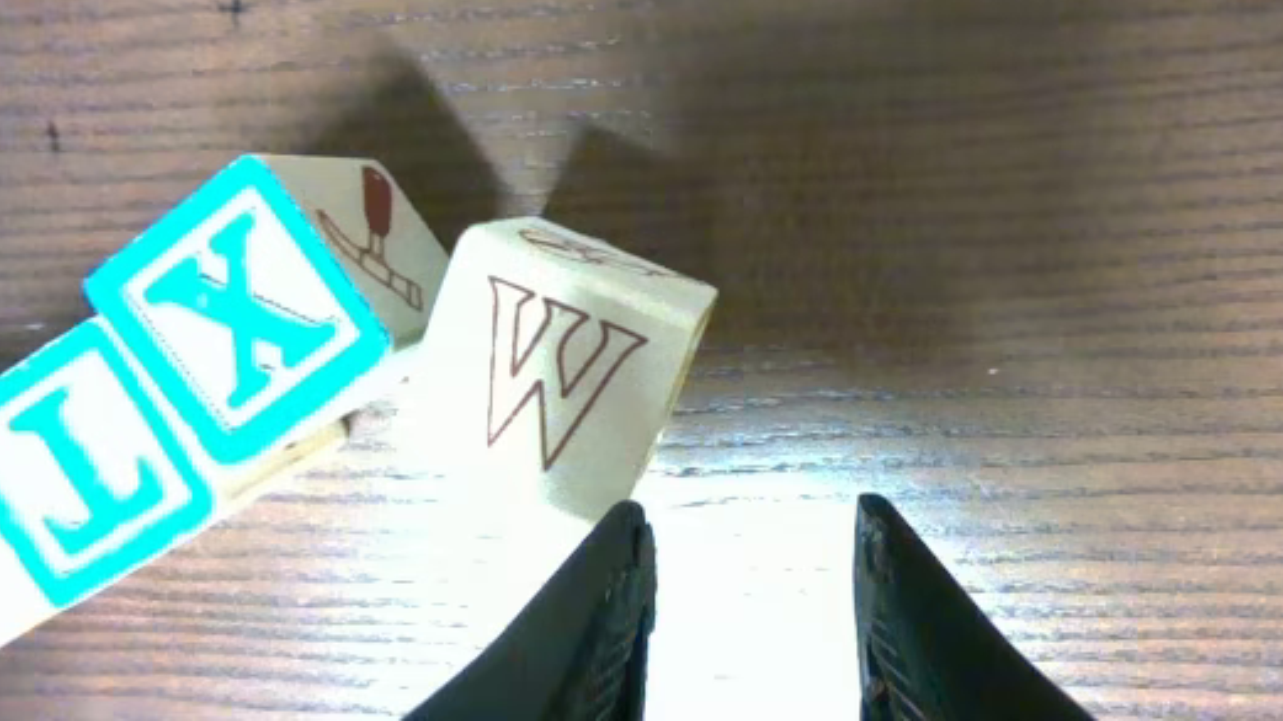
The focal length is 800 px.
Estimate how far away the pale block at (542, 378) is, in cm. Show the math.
Physical size ≈ 3.1 cm
Endpoints: (428, 332), (663, 427)
Apparent size = √((663 - 428)² + (427 - 332)²) = 253 px
Depth = focal length · physical size / apparent size = 800 · 3.1 / 253 = 9.8 cm
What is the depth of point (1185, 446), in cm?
12.2
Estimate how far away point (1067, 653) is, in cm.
12.7
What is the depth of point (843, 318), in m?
0.123
